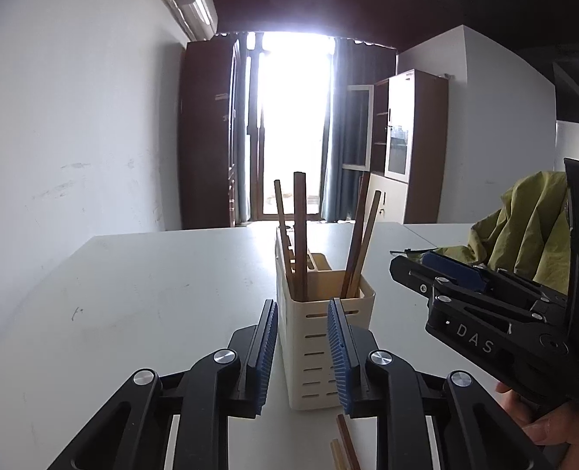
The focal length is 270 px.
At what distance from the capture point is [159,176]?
65.65 inches

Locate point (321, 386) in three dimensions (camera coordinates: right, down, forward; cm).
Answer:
(3.3, 16.4, 25.5)

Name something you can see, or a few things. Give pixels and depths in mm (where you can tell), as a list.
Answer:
- white table (146, 304): 465 mm
- cream plastic utensil holder (324, 326)

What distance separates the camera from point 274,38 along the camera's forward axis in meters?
2.750

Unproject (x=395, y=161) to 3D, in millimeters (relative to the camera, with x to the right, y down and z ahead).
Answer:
(1030, -730, 2416)

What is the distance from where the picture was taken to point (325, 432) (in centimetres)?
24.0

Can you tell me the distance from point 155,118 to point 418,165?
2.162 m

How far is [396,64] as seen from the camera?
2776mm

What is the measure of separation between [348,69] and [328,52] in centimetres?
37.4

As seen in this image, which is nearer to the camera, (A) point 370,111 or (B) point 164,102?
(B) point 164,102

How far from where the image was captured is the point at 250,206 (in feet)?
11.219

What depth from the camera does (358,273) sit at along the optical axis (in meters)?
0.258

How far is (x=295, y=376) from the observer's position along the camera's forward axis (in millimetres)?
245

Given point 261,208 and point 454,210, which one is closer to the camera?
point 454,210

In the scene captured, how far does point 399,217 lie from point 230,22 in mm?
2834

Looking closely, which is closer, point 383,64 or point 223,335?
point 223,335

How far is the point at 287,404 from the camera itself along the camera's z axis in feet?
0.919

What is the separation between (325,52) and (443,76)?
1.551 metres
